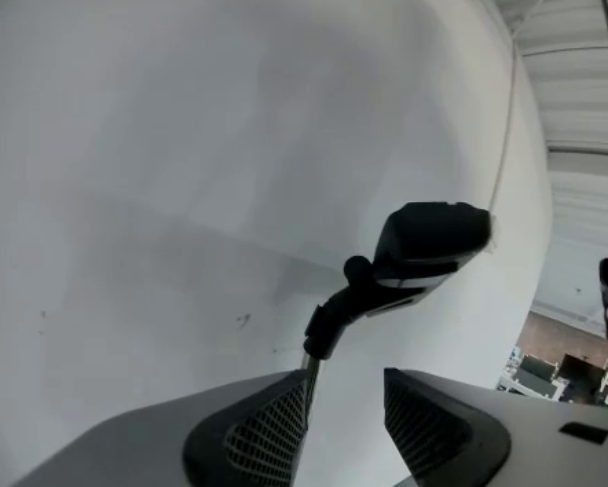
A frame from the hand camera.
<question>The spot at pixel (x=301, y=200) is less than 50 cm from camera, true? (Y/N)</question>
<answer>Y.</answer>
<question>which is deeper the spot at pixel (x=508, y=110) or the spot at pixel (x=212, y=154)</question>
<answer>The spot at pixel (x=508, y=110).</answer>
<question>If you stretched a string from the spot at pixel (x=534, y=196) straight to the spot at pixel (x=212, y=154), how long would it be?</question>
<answer>About 148.6 cm.</answer>
